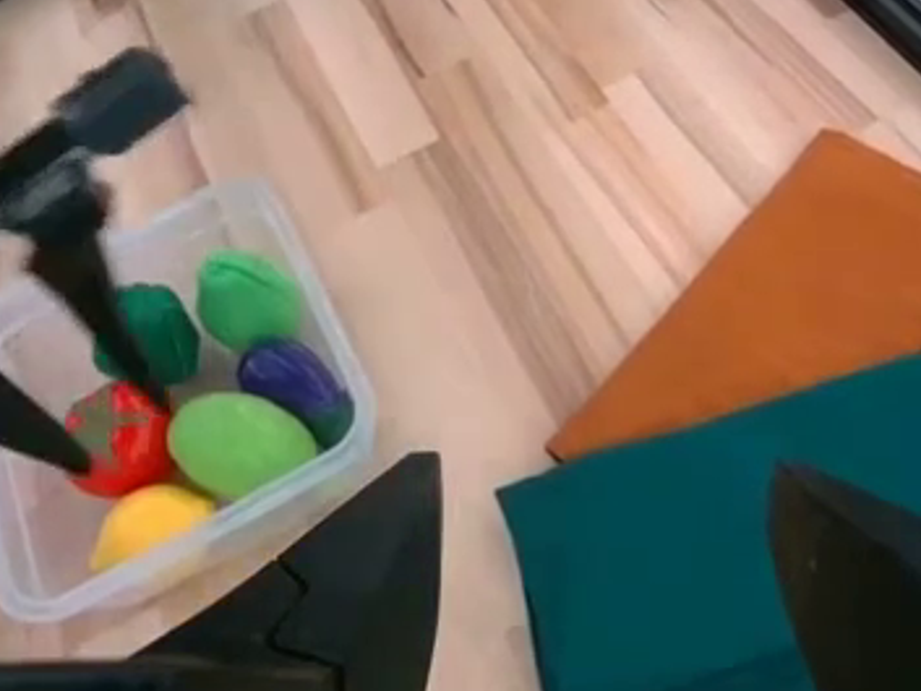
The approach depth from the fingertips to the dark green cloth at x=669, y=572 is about 19.8 cm.
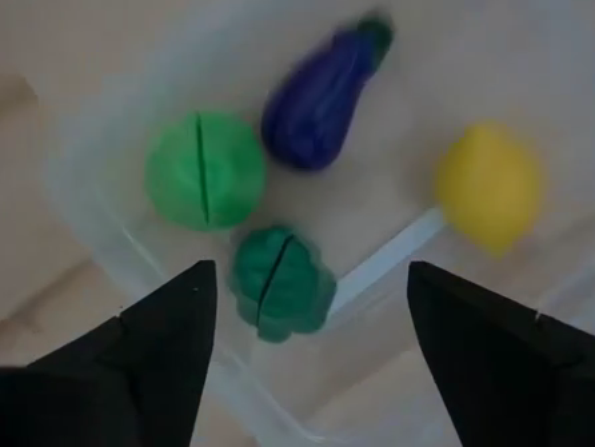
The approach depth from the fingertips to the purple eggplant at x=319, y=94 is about 7.7 cm.
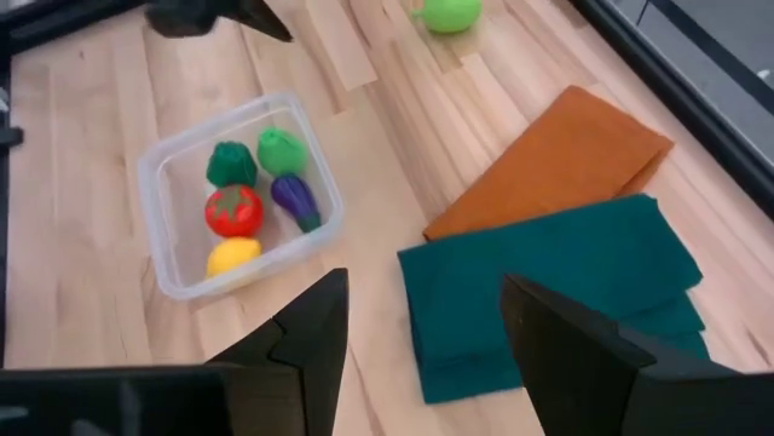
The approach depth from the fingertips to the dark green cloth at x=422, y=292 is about 20.3 cm.
